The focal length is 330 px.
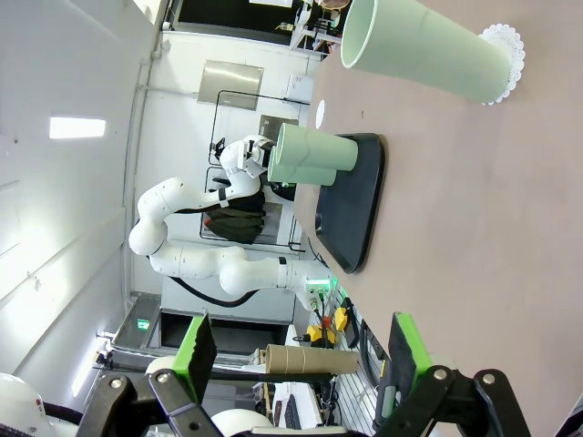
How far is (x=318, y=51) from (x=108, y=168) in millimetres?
2734

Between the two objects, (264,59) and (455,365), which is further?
(264,59)

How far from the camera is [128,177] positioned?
3819 millimetres

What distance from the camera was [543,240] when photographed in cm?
21.8

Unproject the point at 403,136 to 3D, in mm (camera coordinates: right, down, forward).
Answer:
(171, -147, 481)

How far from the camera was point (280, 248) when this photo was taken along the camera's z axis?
4.754 m

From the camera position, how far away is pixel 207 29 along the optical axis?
3827 mm

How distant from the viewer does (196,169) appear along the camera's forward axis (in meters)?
4.229

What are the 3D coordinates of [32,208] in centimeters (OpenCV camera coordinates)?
(-191.9, -16.9, 189.4)

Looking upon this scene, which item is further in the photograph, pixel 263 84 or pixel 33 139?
pixel 263 84

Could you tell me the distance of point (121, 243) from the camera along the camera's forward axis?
12.798 ft

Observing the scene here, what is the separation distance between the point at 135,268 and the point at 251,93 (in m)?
2.937

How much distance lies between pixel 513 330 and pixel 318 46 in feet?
12.359

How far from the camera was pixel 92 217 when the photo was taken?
2.995 m

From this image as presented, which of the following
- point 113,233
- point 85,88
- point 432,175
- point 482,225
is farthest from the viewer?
point 113,233

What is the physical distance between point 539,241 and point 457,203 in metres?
0.128

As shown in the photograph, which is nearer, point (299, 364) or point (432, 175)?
point (432, 175)

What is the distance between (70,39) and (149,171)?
2.371m

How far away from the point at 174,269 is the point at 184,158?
11.333 feet

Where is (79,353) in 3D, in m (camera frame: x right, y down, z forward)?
(-2.242, 1.290, 2.801)

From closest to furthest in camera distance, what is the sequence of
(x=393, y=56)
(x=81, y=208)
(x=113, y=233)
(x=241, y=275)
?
(x=393, y=56)
(x=241, y=275)
(x=81, y=208)
(x=113, y=233)

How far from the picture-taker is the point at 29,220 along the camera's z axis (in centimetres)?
187.9

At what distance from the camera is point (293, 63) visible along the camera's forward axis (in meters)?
4.113
